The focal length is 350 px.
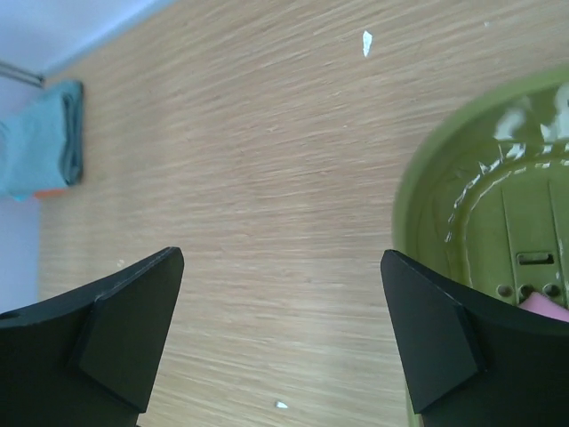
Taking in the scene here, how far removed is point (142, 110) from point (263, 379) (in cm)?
47.6

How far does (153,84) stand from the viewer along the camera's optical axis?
0.592m

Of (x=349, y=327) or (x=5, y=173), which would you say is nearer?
(x=349, y=327)

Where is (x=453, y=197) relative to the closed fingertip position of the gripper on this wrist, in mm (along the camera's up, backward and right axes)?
(30, -135, 140)

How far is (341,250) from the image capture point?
1.271 feet

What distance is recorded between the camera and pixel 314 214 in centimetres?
40.9

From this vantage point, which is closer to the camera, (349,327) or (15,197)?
(349,327)

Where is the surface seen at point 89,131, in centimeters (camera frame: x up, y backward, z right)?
(16.5, -69.7, -39.7)

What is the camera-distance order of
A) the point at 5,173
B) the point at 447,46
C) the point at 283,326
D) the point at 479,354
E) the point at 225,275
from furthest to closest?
1. the point at 5,173
2. the point at 225,275
3. the point at 283,326
4. the point at 447,46
5. the point at 479,354

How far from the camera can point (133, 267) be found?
0.378 ft

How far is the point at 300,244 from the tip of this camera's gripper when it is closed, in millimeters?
268

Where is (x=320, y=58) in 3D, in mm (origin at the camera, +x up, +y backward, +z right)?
(186, -417, 42)

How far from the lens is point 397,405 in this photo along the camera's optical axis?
13.58 inches

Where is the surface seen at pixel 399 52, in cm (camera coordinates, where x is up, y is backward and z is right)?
(16.9, -36.5, 12.0)

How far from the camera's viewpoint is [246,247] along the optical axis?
1.510 feet

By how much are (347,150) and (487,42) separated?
165 millimetres

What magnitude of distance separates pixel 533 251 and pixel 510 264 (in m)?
0.020

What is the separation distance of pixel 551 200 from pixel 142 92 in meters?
0.604

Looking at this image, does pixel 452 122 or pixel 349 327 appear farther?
pixel 349 327

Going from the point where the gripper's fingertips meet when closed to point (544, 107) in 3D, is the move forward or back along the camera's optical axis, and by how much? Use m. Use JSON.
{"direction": "forward", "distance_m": 0.028}

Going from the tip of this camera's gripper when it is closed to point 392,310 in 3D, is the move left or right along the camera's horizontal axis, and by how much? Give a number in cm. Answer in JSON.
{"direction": "right", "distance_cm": 4.4}

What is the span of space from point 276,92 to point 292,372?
13.70 inches

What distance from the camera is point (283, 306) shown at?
16.71 inches

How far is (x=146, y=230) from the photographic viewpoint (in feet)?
1.894

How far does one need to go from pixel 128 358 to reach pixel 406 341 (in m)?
0.089

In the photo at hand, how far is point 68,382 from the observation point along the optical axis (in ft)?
0.239

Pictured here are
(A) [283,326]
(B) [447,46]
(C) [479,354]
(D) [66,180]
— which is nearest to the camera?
(C) [479,354]
